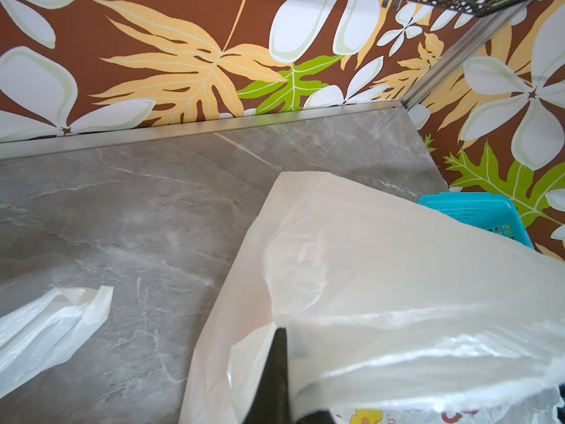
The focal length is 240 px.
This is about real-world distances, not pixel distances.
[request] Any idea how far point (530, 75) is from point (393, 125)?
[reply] Roughly 9.6 in.
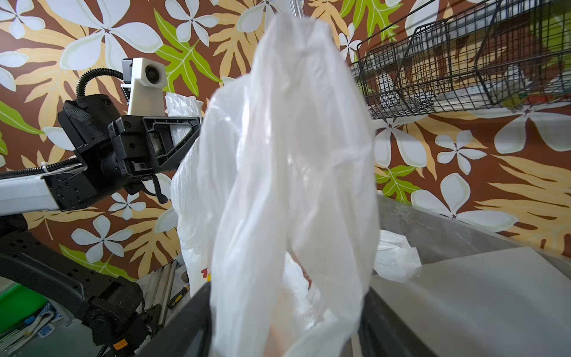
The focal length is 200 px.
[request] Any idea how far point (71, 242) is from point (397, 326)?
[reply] Roughly 35.1 in.
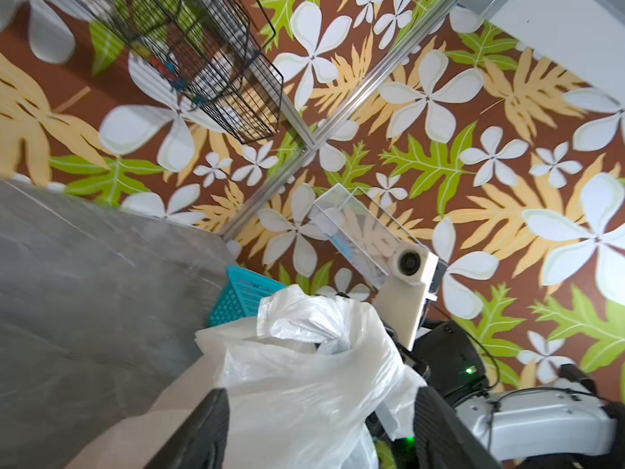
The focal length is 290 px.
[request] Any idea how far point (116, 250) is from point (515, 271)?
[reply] Roughly 32.4 in.
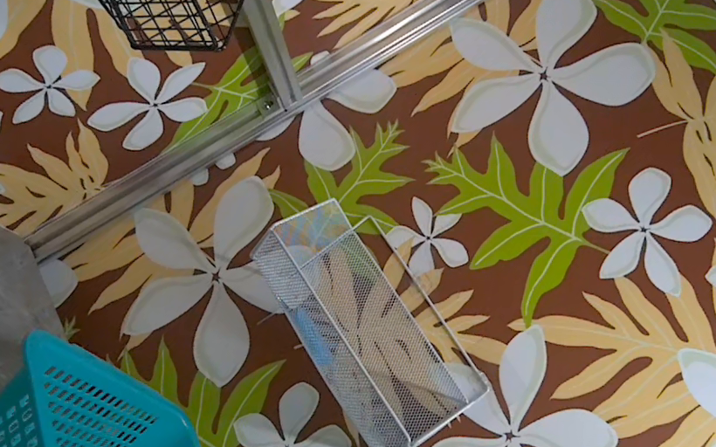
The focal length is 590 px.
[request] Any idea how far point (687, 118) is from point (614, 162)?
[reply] Roughly 4.3 in.
